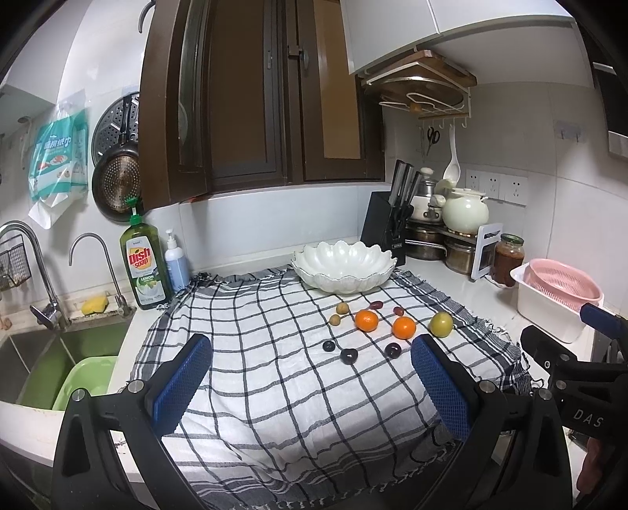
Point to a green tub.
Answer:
(86, 383)

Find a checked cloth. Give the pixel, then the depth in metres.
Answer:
(274, 333), 0.466 metres

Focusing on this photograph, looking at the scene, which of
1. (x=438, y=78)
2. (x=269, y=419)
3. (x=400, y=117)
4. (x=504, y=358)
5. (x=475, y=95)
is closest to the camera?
(x=269, y=419)

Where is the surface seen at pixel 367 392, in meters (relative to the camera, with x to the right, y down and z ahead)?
(0.082, 0.185, 0.314)

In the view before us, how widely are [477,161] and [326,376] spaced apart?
33.40 inches

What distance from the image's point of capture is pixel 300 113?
0.71 metres

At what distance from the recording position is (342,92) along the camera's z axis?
752 millimetres

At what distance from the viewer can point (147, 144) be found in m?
0.32

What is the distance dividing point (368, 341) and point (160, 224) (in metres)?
0.63

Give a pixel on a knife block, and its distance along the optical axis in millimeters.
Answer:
(382, 229), 709 millimeters

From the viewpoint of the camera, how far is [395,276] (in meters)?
0.68

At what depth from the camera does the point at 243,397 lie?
12.33 inches

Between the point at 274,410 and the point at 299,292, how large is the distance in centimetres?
35.5

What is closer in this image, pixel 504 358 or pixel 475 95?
pixel 504 358

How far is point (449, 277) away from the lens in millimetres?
651

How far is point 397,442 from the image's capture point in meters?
0.24

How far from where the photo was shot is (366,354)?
0.39m

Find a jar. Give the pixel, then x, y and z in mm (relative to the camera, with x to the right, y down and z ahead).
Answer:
(508, 259), at (575, -23, 529)

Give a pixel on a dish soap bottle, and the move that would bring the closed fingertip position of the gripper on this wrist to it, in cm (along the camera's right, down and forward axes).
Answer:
(143, 266), offset (-42.9, -3.6, 37.9)

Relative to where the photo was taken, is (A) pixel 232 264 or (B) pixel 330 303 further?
(A) pixel 232 264

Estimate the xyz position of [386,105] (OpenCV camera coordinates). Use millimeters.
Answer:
(244, -525, 631)

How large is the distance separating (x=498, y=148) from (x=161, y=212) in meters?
1.09

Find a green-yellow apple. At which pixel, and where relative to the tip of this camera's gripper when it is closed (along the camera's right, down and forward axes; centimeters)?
(440,324), offset (24.4, 7.4, 27.0)
